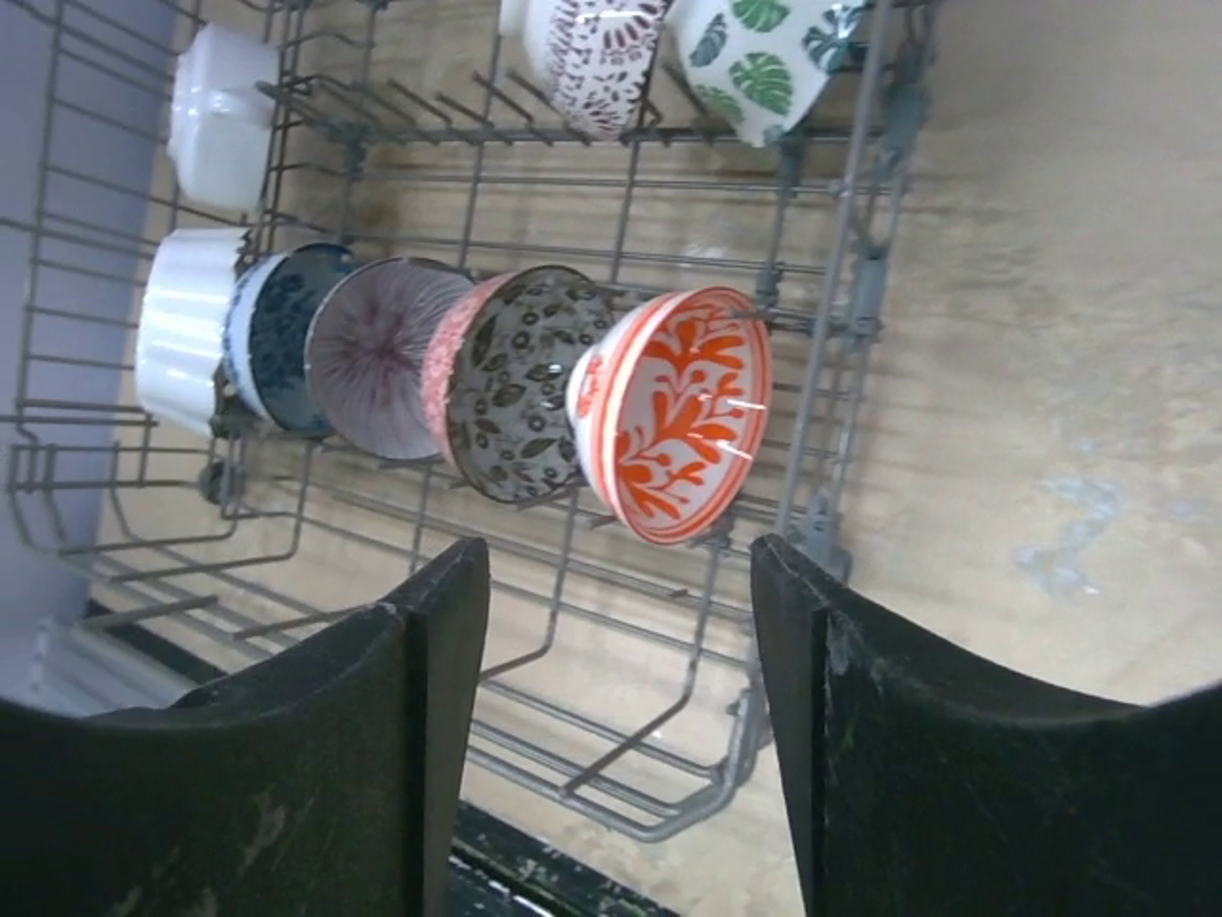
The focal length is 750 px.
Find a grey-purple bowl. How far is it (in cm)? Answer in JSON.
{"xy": [380, 352], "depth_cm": 44.7}
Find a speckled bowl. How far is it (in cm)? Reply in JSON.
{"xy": [520, 381], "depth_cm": 35.4}
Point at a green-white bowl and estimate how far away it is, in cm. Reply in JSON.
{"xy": [764, 48], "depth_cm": 27.6}
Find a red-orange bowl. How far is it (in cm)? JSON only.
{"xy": [673, 413], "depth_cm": 35.1}
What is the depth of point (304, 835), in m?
0.067
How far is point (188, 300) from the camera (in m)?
0.431
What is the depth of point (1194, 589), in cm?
32.4
